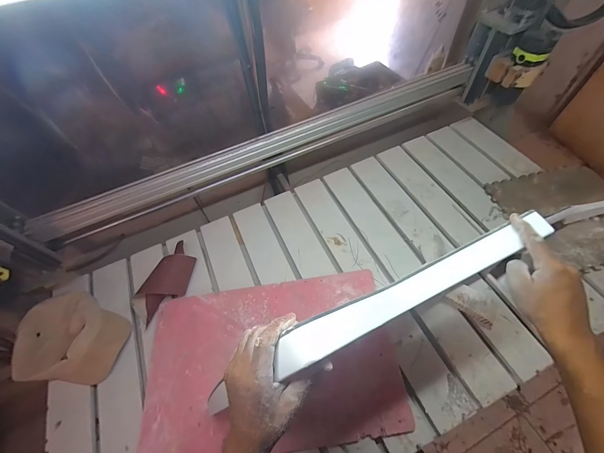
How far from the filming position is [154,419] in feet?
1.801

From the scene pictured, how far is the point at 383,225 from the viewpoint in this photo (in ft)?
2.567

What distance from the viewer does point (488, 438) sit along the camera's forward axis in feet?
3.695

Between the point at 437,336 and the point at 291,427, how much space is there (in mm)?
366

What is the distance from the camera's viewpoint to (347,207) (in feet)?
2.688

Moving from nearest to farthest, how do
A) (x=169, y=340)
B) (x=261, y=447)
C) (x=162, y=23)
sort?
1. (x=261, y=447)
2. (x=169, y=340)
3. (x=162, y=23)

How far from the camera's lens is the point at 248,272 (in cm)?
73.0

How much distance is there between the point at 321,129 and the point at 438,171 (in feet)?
1.364

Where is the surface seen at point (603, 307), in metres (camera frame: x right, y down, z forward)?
(0.686, 0.185, 0.615)

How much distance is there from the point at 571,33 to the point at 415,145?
1671 millimetres

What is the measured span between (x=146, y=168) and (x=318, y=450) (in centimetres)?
94.5

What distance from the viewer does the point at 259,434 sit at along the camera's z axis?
0.924 feet

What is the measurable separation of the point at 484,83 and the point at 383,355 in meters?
0.801

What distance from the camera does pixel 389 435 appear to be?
0.518 metres

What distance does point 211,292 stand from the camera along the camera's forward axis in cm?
69.3

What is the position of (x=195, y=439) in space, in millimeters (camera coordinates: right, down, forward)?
(-209, 418, 531)

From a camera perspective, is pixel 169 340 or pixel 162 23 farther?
pixel 162 23

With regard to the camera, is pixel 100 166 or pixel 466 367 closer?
pixel 466 367

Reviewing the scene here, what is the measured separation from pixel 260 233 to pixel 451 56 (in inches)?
39.11

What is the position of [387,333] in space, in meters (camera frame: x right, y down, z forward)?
(0.191, 0.239, 0.602)

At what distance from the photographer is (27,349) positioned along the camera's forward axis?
0.612 m

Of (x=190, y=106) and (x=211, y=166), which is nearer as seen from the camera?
(x=211, y=166)

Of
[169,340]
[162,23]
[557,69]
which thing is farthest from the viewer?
[557,69]
